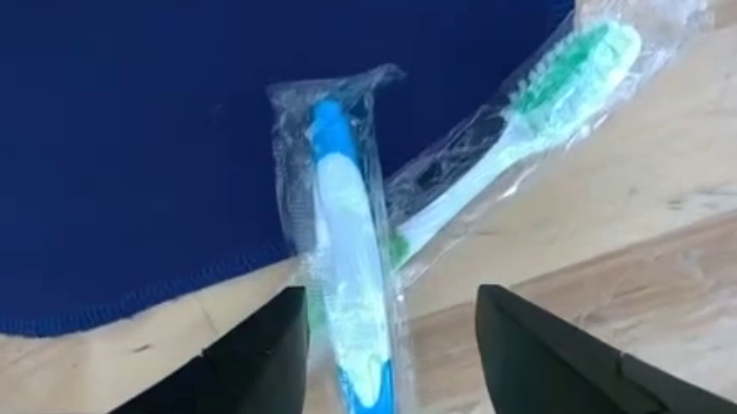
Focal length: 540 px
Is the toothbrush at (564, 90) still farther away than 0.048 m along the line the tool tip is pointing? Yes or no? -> no
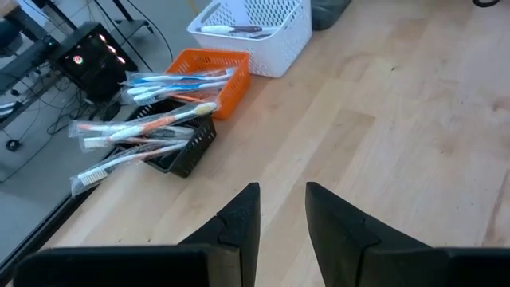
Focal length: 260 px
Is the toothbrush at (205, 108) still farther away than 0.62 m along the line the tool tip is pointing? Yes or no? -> no
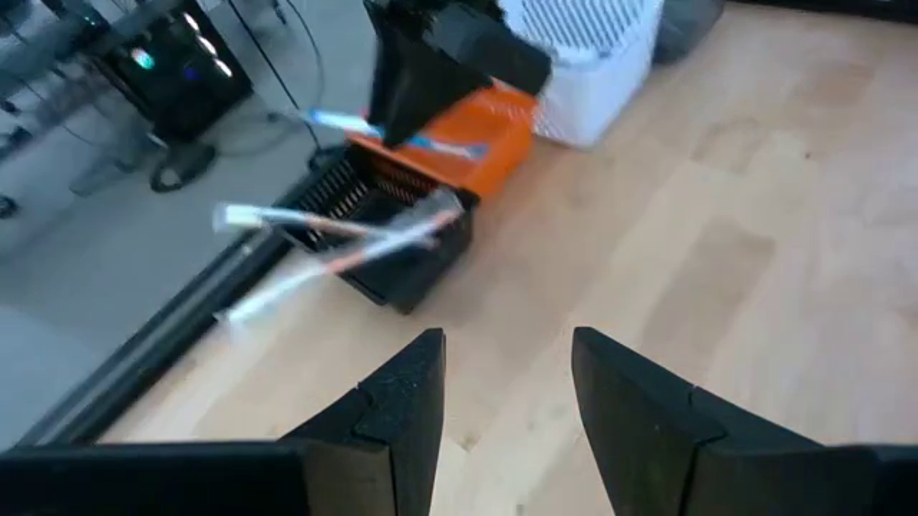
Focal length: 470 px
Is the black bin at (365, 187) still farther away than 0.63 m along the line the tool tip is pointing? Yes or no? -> no
